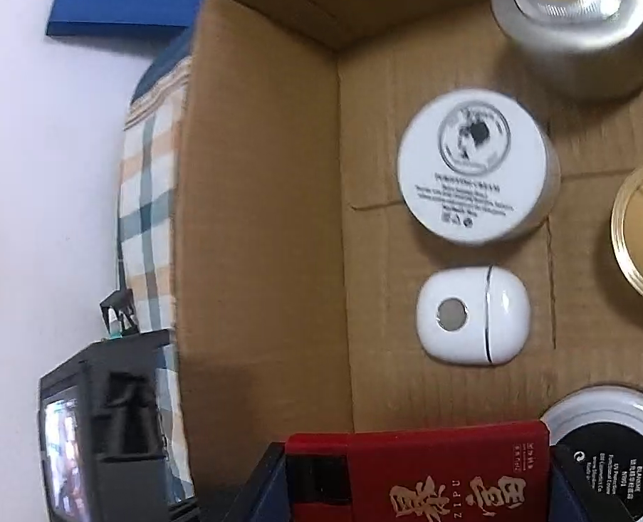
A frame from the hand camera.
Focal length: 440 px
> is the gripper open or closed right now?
open, around the red box
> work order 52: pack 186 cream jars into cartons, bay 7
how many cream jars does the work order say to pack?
it says to pack 186 cream jars.
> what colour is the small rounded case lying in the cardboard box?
the small rounded case is white.
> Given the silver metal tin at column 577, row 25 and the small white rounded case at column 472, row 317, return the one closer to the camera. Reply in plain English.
The silver metal tin is the nearer one.
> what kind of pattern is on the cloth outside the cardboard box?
it has a plaid check pattern.
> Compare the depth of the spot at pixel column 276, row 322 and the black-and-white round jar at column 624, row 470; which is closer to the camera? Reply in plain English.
Going with the black-and-white round jar at column 624, row 470.
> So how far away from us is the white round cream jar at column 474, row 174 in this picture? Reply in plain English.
Estimated at 174mm.
